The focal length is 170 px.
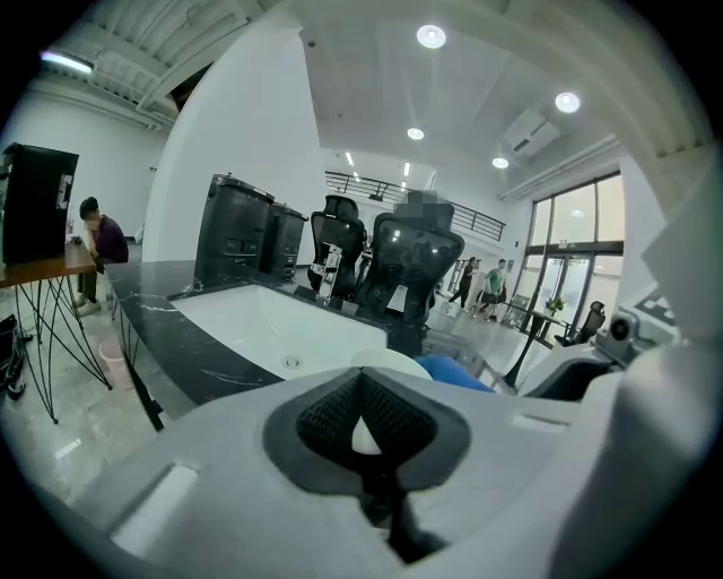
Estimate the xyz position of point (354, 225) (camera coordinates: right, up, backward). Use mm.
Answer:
(-56, 459, -1236)

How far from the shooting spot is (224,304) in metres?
0.368

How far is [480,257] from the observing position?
18.447 ft

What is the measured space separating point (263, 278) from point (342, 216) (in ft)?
2.852

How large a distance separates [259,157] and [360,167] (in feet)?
17.032

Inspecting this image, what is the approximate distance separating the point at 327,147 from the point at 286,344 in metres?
6.987

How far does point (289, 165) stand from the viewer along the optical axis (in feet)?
6.660

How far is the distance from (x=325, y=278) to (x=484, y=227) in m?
6.889

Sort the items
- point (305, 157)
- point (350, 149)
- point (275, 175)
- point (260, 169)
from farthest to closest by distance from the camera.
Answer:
point (350, 149) → point (305, 157) → point (275, 175) → point (260, 169)

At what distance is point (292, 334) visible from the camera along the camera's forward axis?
48.8 cm

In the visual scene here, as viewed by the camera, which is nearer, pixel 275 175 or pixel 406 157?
pixel 275 175

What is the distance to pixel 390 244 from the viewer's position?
36.84 inches

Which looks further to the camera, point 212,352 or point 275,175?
point 275,175

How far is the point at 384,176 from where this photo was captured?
218.39 inches

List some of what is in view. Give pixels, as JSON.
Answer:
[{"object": "mug", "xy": [364, 435]}]

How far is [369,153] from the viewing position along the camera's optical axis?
500.1 cm

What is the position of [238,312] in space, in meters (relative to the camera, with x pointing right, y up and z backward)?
(-0.343, -0.073, -0.415)

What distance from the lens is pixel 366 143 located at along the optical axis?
473.0 centimetres
